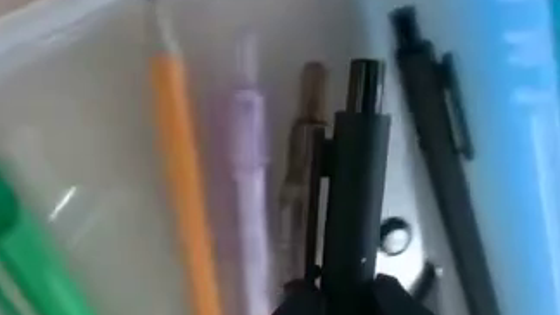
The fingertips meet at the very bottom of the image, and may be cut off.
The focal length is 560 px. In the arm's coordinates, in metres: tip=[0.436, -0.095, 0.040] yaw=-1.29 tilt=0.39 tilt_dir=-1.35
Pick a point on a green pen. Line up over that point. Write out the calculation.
Green pen: at (35, 295)
Where the gripper would land: (287, 238)
Error right in the image ≈ -0.059 m
Error up in the image ≈ -0.002 m
Image right, in the arm's axes = (cos(yaw), sin(yaw)) = (cos(-1.29), sin(-1.29)) = (0.277, -0.961)
Image up, in the arm's axes = (-sin(yaw), cos(yaw)) = (0.961, 0.277)
Move = error right · image right + error up · image up = -0.059 · (0.277, -0.961) + (-0.002) · (0.961, 0.277) = (-0.018, 0.056) m
Target = tip + move = (0.436, -0.095) + (-0.018, 0.056) = (0.418, -0.039) m
Length of the move = √((-0.018)² + 0.056²) = 0.059 m
Lined up already (within 0.02 m)? 0.059 ≥ 0.02, so no
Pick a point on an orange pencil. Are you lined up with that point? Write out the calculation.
Orange pencil: at (189, 201)
Where the gripper would land: (287, 238)
Error right in the image ≈ -0.023 m
Error up in the image ≈ 0.013 m
Image right, in the arm's axes = (cos(yaw), sin(yaw)) = (cos(-1.29), sin(-1.29)) = (0.277, -0.961)
Image up, in the arm's axes = (-sin(yaw), cos(yaw)) = (0.961, 0.277)
Move = error right · image right + error up · image up = -0.023 · (0.277, -0.961) + 0.013 · (0.961, 0.277) = (0.006, 0.026) m
Target = tip + move = (0.436, -0.095) + (0.006, 0.026) = (0.442, -0.069) m
Length of the move = √(0.006² + 0.026²) = 0.027 m
Lined up (within 0.02 m)? 0.027 ≥ 0.02, so no
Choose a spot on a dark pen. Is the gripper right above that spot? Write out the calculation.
Dark pen: at (346, 180)
Where the gripper would land: (287, 238)
Error right in the image ≈ -0.003 m
Error up in the image ≈ 0.028 m
Image right, in the arm's axes = (cos(yaw), sin(yaw)) = (cos(-1.29), sin(-1.29)) = (0.277, -0.961)
Image up, in the arm's axes = (-sin(yaw), cos(yaw)) = (0.961, 0.277)
Move = error right · image right + error up · image up = -0.003 · (0.277, -0.961) + 0.028 · (0.961, 0.277) = (0.026, 0.011) m
Target = tip + move = (0.436, -0.095) + (0.026, 0.011) = (0.462, -0.084) m
Length of the move = √(0.026² + 0.011²) = 0.028 m
Lined up (within 0.02 m)? 0.028 ≥ 0.02, so no
